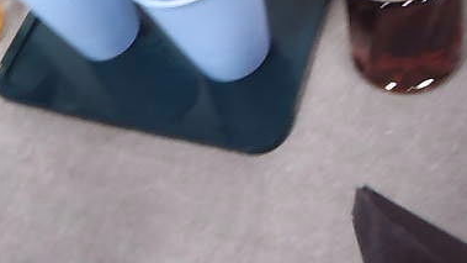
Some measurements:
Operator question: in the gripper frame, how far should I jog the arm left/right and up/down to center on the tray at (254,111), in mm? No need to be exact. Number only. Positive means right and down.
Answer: [61, 92]
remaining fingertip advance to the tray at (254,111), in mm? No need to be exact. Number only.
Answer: 245
